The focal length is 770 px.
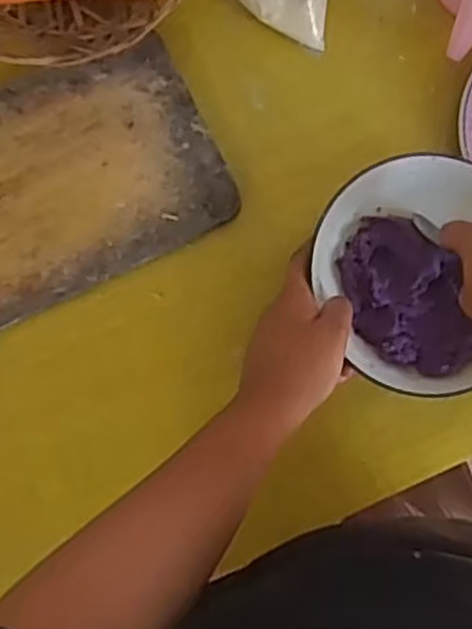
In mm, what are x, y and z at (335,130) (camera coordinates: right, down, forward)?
(80, -148, 602)

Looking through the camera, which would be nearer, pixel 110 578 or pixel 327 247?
pixel 110 578

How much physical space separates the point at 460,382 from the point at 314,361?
11.7 centimetres

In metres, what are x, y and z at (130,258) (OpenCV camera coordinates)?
(-0.077, -0.044, 0.593)

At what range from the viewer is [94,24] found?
0.608 metres

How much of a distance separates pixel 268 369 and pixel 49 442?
0.187 metres

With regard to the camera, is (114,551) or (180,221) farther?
(180,221)

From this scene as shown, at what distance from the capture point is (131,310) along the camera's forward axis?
0.596 metres

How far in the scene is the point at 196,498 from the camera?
44.5 centimetres

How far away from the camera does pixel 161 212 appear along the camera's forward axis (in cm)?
59.0

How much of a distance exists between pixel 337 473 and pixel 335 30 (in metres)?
0.354

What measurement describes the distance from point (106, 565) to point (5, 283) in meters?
0.249

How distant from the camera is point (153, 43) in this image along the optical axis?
59.8 cm

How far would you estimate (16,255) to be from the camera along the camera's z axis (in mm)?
592

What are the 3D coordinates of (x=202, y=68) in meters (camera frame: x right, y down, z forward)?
(-0.026, -0.196, 0.605)

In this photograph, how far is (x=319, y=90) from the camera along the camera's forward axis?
1.992 ft

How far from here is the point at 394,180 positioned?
568 millimetres

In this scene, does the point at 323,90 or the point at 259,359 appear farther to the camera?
the point at 323,90

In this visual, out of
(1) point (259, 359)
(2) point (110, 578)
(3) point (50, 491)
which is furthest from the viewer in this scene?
(3) point (50, 491)

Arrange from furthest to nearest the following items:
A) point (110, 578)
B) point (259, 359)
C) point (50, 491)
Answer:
point (50, 491)
point (259, 359)
point (110, 578)

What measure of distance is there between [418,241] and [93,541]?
0.299m

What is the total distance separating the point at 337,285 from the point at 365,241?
0.040m

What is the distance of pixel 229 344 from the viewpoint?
594 millimetres
